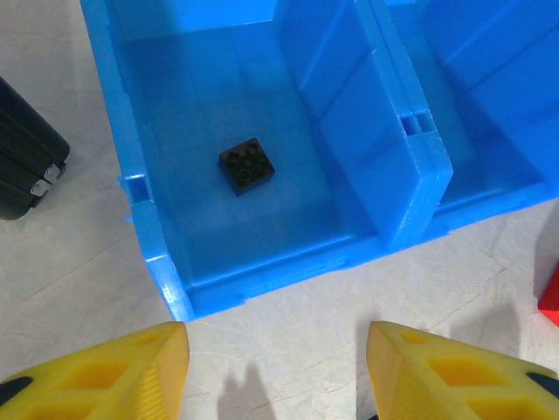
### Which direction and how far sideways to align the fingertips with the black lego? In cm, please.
Measured sideways from the fingers, the position of the black lego is 2.0 centimetres to the left.

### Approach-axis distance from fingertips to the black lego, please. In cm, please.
The along-axis distance from the fingertips to the black lego works out to 17.7 centimetres.

